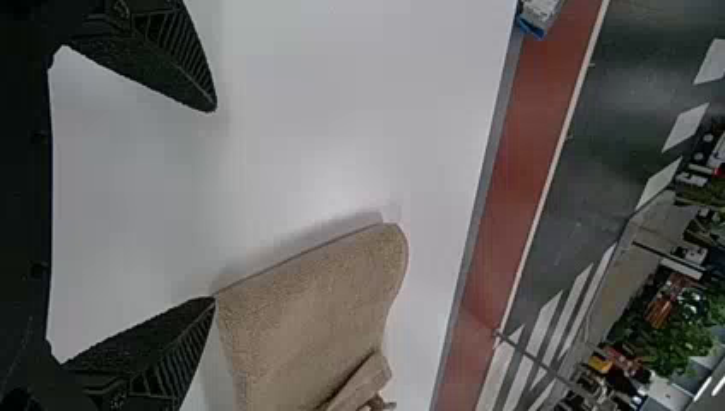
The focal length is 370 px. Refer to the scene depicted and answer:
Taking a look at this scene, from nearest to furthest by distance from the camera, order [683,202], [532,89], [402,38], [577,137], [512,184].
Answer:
[402,38], [532,89], [512,184], [577,137], [683,202]

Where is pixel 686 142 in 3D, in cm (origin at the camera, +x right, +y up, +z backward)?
(540.5, 101.8, -611.9)

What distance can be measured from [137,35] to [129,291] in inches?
6.67

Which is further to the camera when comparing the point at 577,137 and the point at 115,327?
the point at 577,137

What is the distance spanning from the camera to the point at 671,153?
5649 millimetres

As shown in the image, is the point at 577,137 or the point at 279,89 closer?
the point at 279,89

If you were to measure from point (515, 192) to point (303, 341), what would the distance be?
2.41 metres

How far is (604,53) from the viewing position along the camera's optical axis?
256.7cm

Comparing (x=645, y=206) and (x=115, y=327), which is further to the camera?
(x=645, y=206)

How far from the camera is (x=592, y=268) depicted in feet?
16.38

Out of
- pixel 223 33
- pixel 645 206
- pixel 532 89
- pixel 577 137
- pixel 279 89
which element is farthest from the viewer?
pixel 645 206

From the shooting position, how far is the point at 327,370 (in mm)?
368

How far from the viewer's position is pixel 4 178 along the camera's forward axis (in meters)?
0.09

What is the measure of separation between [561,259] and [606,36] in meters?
2.21

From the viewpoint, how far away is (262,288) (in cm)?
27.1

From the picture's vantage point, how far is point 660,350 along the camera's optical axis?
7.46m

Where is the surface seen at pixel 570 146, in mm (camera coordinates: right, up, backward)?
(1576, 437, -2797)

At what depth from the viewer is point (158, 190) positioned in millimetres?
216

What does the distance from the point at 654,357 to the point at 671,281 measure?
74.09 inches

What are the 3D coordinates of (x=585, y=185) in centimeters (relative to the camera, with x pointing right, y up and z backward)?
(207.2, 16.9, -342.0)

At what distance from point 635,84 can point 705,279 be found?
7.37m

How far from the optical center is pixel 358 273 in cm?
32.5

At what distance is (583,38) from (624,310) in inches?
321.05
